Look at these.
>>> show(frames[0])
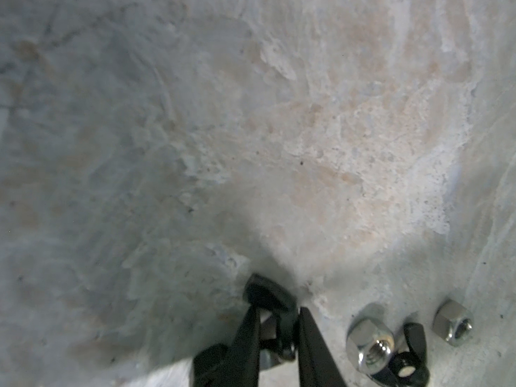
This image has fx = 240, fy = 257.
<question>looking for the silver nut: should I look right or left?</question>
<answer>right</answer>
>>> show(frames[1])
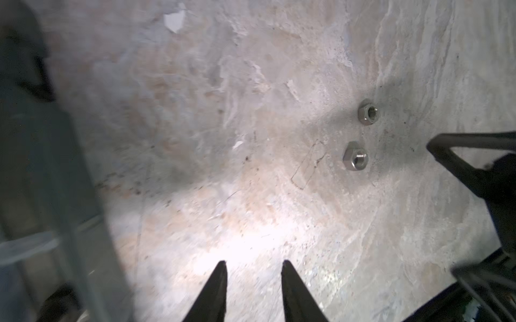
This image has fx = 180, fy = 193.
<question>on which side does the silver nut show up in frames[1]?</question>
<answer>right</answer>
